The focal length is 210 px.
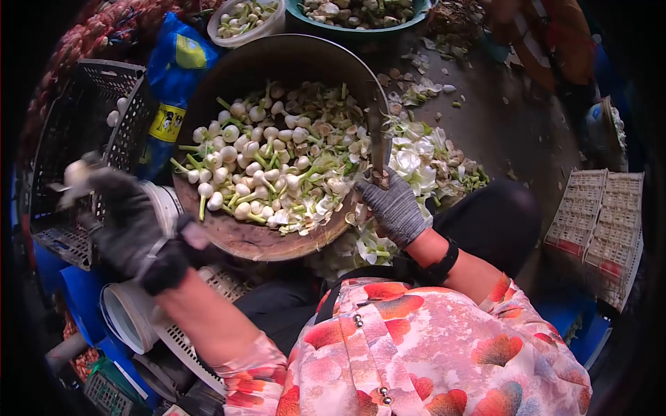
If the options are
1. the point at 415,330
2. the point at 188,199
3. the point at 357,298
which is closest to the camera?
the point at 415,330

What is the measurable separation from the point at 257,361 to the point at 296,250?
0.316 meters

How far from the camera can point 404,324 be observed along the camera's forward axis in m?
0.202

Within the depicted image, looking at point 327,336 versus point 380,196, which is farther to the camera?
point 380,196

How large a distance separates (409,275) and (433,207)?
40.0 centimetres

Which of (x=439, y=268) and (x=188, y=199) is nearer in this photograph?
(x=439, y=268)

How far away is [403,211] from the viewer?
27.9cm

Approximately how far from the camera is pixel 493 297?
0.236m

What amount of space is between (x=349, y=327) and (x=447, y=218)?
0.293 m

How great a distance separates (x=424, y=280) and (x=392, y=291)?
5.2 cm

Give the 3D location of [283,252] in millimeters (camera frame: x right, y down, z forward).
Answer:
(-129, 103, 519)

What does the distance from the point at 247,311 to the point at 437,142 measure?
2.417 ft

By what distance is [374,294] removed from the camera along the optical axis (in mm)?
305

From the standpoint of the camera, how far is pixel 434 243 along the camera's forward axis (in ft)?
0.899

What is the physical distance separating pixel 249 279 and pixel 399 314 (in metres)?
0.653

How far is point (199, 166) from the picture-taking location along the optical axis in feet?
1.817

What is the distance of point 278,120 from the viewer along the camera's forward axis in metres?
0.664

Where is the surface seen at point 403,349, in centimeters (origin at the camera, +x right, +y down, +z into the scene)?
(7.0, 13.9, 17.4)

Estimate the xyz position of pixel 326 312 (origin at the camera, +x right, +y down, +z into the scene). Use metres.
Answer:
(-0.013, 0.158, 0.310)

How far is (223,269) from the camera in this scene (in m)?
0.701

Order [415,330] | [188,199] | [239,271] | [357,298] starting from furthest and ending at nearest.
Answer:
[239,271] > [188,199] > [357,298] > [415,330]

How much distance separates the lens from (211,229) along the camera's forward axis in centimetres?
54.3

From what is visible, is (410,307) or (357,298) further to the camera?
(357,298)
